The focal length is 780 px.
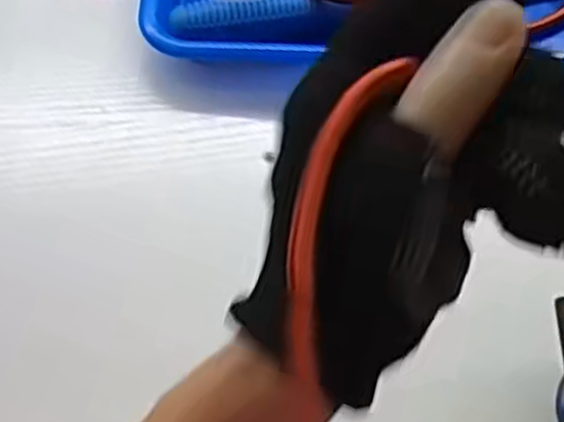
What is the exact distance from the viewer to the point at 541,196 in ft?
0.766

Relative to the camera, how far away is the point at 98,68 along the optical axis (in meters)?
0.598

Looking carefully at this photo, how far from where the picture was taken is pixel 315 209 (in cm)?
22.0

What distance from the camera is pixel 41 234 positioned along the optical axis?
1.998ft

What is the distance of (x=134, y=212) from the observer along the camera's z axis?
2.235 feet

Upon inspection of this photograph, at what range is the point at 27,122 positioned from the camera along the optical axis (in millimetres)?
557

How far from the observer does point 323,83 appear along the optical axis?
0.241 m

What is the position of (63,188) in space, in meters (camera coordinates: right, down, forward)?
(-0.179, -0.019, 0.616)

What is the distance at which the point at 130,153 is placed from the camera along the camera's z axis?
0.662m

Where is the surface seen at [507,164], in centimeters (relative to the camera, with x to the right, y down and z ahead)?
(6.4, -1.4, 23.3)

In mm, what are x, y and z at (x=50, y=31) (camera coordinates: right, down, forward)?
(-169, -131, 545)

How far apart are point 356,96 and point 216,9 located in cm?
23.7

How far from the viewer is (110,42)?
1.954 feet

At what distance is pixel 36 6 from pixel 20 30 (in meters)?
0.022
